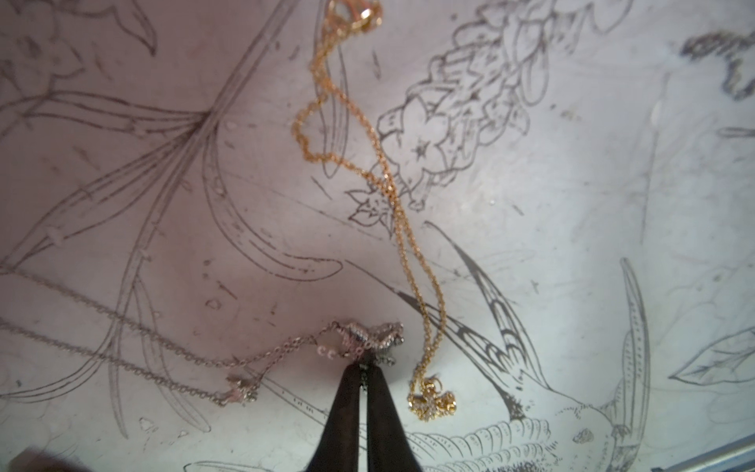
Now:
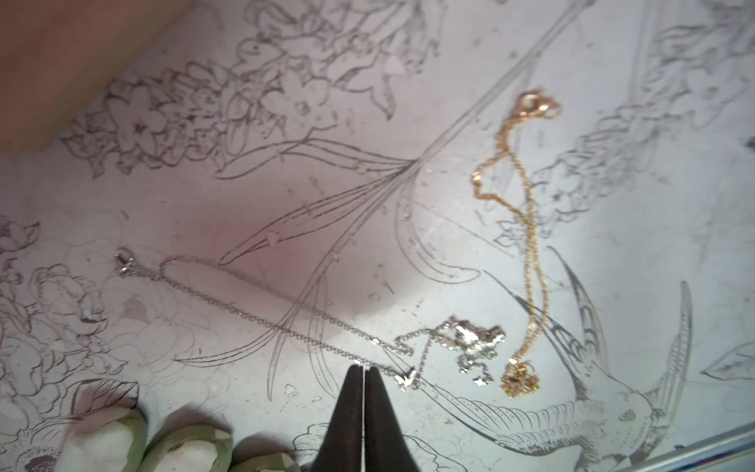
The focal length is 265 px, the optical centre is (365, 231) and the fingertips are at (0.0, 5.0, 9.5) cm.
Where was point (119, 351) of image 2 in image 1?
out of view
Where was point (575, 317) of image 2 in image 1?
[484, 315]
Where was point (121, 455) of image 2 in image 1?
out of view
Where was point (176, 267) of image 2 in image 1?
out of view
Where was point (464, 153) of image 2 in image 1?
[274, 97]
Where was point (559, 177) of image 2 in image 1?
[417, 122]
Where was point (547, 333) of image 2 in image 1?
[453, 338]
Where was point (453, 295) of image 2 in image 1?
[315, 296]
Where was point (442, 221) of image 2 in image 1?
[271, 196]
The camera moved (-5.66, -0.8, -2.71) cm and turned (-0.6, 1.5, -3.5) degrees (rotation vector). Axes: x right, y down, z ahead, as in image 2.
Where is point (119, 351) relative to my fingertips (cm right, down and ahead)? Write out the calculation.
In image 1: out of view, so can't triangulate
Depth by eye ≈ 12.0 cm
Right of the camera ≈ -11.1 cm
Down from the camera ≈ 5.1 cm
Offset = (right, down, depth) − fingertips = (-11.1, 5.1, 12.0) − (0.0, 5.0, 9.5) = (-11.1, 0.1, 2.5) cm
Would closing now pinch that exact spot? no
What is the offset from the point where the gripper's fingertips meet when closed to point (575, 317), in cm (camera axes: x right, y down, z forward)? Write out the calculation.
In image 1: (484, 315)
Lens distortion: small
Without the rotation = (484, 315) rotated by (0.6, -1.5, 3.5) degrees = (470, 318)
Shift in x = 470 − 575 = -105 px
Pixels from centre = 470 − 365 = 105 px
Depth = (focal length × move right − pixels from centre × move ahead) / shift = (265 × (-5.66) − 105 × (-2.71)) / (-105) = (-1499.9 − (-284.55)) / (-105) = -1215.35 / (-105) = 11.6 cm
Right of the camera ≈ 9.2 cm
Down from the camera ≈ 3.5 cm
Offset = (right, down, depth) − fingertips = (9.2, 3.5, 11.6) − (0.0, 5.0, 9.5) = (9.2, -1.5, 2.1) cm
Would closing now pinch that exact spot? no
